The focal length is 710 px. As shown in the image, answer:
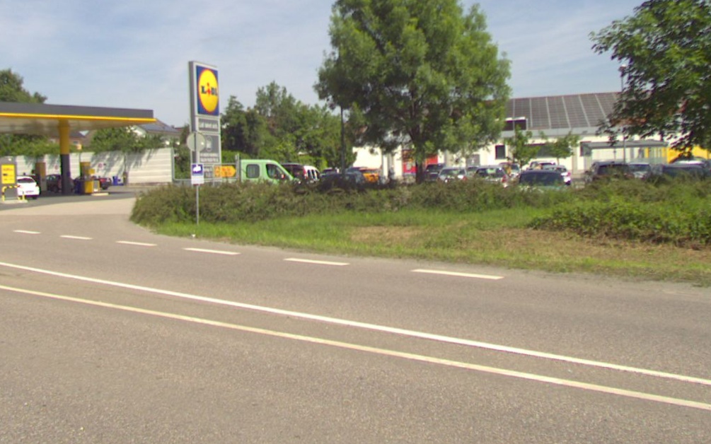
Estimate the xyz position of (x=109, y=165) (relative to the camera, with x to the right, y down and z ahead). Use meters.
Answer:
(-23.48, -5.22, 64.95)

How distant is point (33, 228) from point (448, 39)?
14.8m

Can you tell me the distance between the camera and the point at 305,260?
13357mm

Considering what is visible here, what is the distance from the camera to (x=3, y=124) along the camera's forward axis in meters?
43.1

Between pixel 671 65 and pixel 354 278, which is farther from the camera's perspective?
pixel 671 65

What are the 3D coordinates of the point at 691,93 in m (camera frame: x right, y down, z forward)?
(9.32, -3.53, 20.69)

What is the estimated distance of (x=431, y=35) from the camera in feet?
64.6

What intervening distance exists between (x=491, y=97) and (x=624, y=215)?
8780mm

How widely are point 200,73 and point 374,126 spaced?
1064 cm

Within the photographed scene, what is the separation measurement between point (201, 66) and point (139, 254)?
15045 millimetres

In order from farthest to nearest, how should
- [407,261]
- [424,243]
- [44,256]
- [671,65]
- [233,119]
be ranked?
[233,119], [671,65], [424,243], [44,256], [407,261]

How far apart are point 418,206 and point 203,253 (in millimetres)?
7302

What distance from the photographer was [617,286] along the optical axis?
32.5 ft

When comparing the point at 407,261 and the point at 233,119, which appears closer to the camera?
the point at 407,261

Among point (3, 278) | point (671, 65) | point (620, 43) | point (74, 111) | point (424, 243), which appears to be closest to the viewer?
point (3, 278)

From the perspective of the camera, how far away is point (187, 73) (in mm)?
27250

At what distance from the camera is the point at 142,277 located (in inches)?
433

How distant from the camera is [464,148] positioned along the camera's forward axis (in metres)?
20.7

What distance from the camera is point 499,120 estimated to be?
2241 centimetres

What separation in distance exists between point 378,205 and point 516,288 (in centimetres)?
1077

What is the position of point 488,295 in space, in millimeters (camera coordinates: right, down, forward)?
(1624, 879, 9070)

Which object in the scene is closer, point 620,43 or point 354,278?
point 354,278

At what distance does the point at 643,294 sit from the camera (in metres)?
9.07
